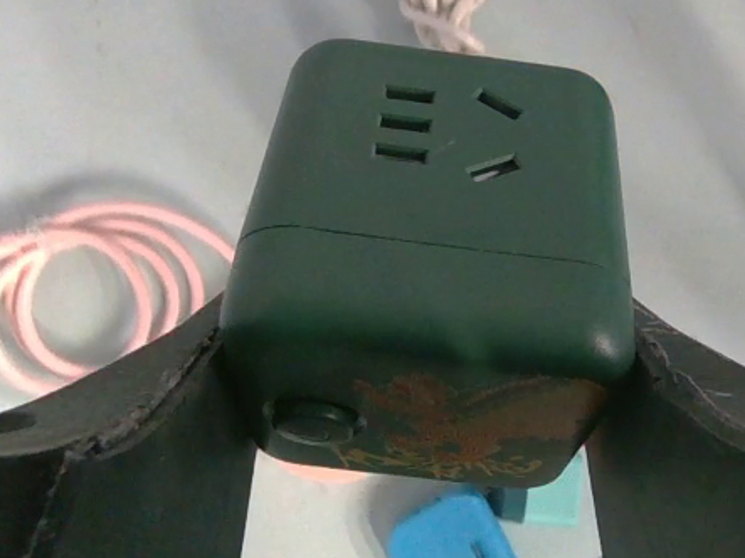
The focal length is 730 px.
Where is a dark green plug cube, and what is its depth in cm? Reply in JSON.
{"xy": [426, 310], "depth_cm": 9.5}
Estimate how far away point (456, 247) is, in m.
0.10
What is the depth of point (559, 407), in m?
0.10
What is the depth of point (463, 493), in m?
0.37
